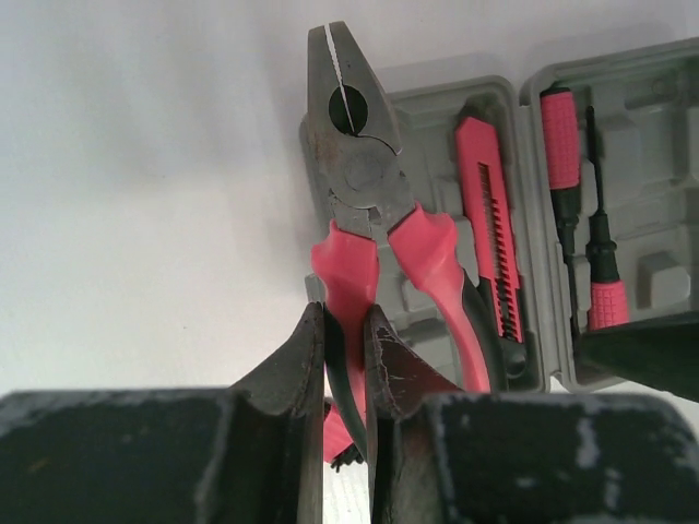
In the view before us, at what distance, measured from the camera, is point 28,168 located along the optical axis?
219mm

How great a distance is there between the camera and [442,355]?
257 mm

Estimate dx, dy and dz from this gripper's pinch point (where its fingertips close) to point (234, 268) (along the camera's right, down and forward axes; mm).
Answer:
(-66, -15, 95)

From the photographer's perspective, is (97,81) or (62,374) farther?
(62,374)

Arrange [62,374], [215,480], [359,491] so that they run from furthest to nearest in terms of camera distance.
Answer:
[359,491] > [62,374] > [215,480]

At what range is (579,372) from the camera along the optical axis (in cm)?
26.8

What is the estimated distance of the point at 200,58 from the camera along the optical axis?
0.22m

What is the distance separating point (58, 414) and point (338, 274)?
0.09 metres

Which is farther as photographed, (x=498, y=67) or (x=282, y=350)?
(x=498, y=67)

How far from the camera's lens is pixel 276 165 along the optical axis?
23.8cm

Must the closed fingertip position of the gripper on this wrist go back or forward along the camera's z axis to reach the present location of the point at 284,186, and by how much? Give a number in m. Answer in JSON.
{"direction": "forward", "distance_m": 0.092}

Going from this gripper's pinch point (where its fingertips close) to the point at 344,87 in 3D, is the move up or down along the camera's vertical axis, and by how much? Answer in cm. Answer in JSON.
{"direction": "up", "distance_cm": 6.4}

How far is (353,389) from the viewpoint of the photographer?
0.448 ft

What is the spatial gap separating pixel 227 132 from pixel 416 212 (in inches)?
5.98

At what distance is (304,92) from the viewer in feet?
0.77

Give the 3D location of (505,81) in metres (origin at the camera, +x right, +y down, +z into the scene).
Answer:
(0.082, -0.098, 0.228)

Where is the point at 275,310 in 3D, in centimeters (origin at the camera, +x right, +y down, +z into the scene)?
(-4.6, 2.8, 25.2)

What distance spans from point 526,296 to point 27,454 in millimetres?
258

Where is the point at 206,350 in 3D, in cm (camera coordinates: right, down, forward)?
(-8.6, 5.2, 25.0)

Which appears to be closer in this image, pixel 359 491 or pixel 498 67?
pixel 498 67

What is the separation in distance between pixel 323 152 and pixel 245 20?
155mm

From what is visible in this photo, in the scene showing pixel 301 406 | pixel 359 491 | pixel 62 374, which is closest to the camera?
pixel 301 406

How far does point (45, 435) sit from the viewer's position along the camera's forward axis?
1.27 inches

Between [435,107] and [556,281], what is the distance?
4.92 inches

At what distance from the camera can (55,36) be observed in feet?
0.69

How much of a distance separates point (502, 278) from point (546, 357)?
5.7 cm

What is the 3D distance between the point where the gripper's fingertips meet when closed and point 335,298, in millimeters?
24
